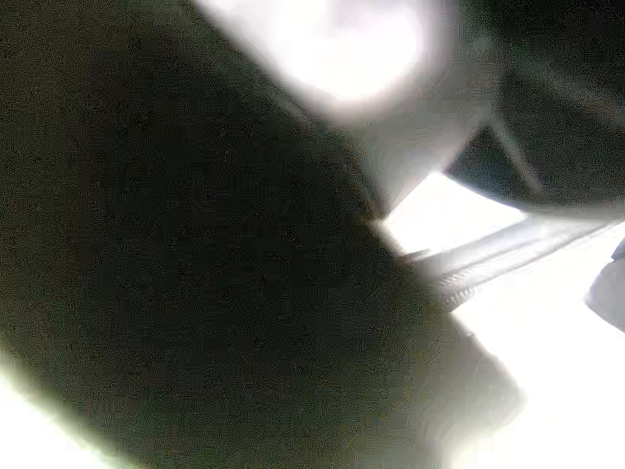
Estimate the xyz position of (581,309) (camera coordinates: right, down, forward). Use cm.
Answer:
(21.4, 5.6, 21.6)

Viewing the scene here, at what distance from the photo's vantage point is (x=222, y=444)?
51 millimetres

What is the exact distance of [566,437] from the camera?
15.4 centimetres

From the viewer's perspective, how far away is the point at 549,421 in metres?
0.161

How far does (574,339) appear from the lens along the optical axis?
198 mm

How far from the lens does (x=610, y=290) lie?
0.745 ft

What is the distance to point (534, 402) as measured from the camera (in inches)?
6.63

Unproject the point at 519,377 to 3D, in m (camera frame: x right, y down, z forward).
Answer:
(0.139, 0.090, 0.180)

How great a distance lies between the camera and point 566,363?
0.609 feet

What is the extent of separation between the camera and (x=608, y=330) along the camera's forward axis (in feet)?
0.659

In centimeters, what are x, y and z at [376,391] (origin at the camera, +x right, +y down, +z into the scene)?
(1.1, 2.5, 4.5)

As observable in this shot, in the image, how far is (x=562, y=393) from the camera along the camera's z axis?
171 millimetres
